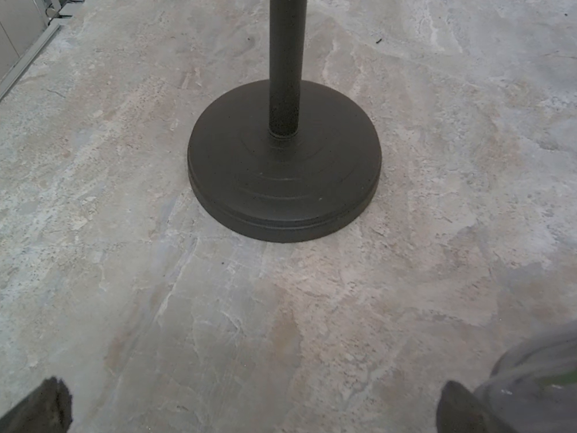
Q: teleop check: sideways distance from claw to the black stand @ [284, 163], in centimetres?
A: right 1.6 centimetres
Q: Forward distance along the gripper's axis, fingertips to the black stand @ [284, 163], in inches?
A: 5.0 inches
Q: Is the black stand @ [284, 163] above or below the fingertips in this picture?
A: above
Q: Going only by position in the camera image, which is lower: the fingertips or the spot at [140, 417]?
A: the spot at [140, 417]
